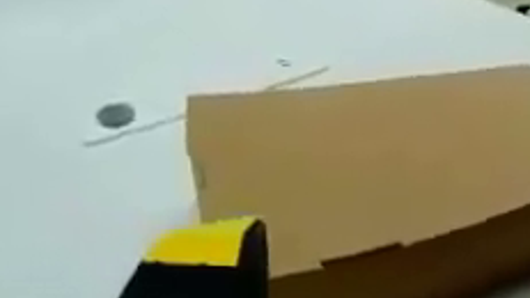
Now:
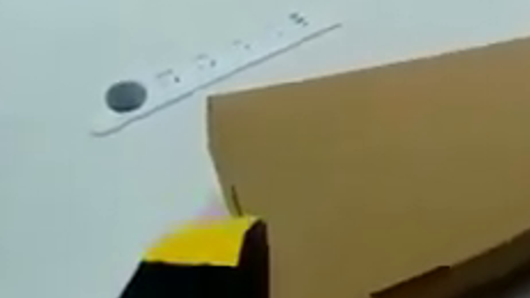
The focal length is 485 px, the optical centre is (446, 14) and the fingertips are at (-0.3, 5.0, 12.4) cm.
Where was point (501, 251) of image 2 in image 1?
[466, 241]
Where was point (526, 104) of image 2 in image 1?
[492, 116]
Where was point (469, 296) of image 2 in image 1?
out of view
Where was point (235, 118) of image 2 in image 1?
[214, 119]
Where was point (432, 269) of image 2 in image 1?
[387, 246]
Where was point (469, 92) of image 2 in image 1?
[436, 105]
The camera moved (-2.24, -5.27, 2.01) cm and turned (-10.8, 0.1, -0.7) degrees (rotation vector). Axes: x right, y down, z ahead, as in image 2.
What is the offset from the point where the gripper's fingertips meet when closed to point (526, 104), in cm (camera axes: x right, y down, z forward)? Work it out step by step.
In image 1: (492, 116)
Lens distortion: small
Corrected for the turn = (492, 116) rotated by (10.8, -0.1, 0.7) degrees = (490, 24)
Shift in y = 24 − 104 = -80 px
Pixels from centre = 24 − 14 = 10 px
Depth = (focal length × move down − pixels from centre × move ahead) / shift = (485 × (-5.27) − 10 × 2.01) / (-80) = (-2555.95 − 20.1) / (-80) = -2576.05 / (-80) = 32.2 cm
Right of the camera ≈ 5.4 cm
Down from the camera ≈ 6.1 cm
Offset = (right, down, depth) − fingertips = (5.4, 6.1, 32.2) − (-0.3, 5.0, 12.4) = (5.7, 1.1, 19.8) cm
Would the fingertips close on that exact spot? no
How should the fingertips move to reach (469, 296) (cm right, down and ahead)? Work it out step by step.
In image 1: out of view, so can't triangulate
Depth by eye ≈ 28.0 cm
Right of the camera ≈ 1.5 cm
Down from the camera ≈ 18.6 cm
Offset = (right, down, depth) − fingertips = (1.5, 18.6, 28.0) − (-0.3, 5.0, 12.4) = (1.8, 13.6, 15.6) cm
Would the fingertips close on that exact spot? no
